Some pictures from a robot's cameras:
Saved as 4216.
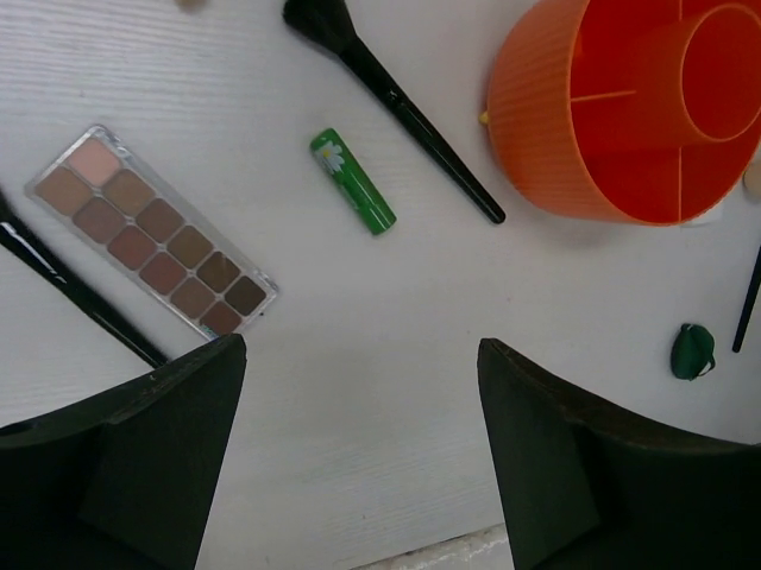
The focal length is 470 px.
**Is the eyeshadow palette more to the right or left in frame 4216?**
left

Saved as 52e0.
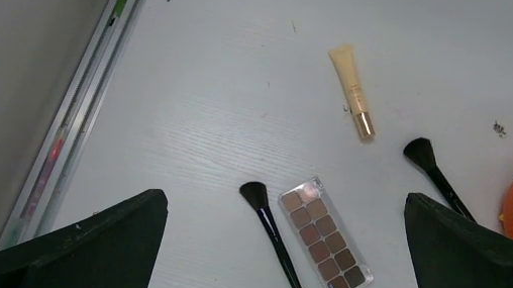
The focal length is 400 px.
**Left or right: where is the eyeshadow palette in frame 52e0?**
right

